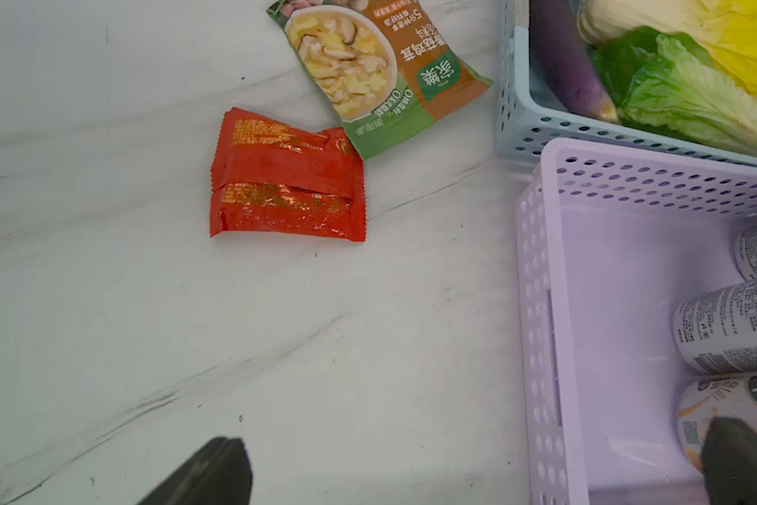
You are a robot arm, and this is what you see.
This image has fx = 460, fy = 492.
After a horizontal flip of the picture, which one should I tell a viewer is the leftmost, the red foil packet at pixel (285, 172) or the pale yellow-leafed cabbage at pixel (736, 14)? Answer: The pale yellow-leafed cabbage
Which direction should the red foil packet at pixel (285, 172) be nudged, left or right, to bring it sideways toward the pale yellow-leafed cabbage in the picture? Answer: Right
With columns numbered from the right edge, is the column shift that would bring the purple aubergine to the centre negative or positive? Answer: Positive
With the picture turned half a revolution, where would the purple aubergine lie relative to the gripper, left or right? Answer: Left
